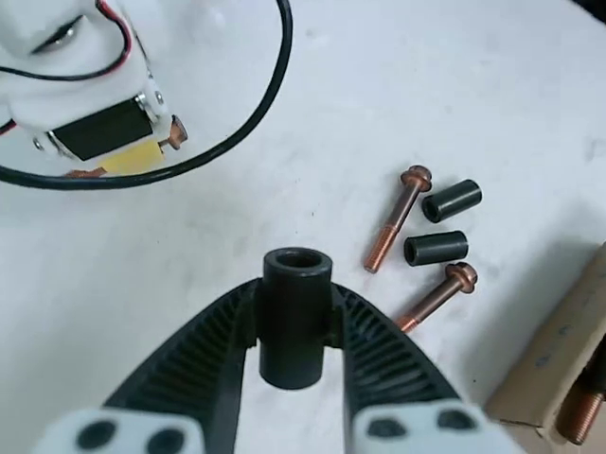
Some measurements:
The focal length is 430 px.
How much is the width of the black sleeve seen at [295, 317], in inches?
roughly 0.9 inches
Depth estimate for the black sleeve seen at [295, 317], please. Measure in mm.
roughly 118 millimeters
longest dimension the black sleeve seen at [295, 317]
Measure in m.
roughly 0.042 meters
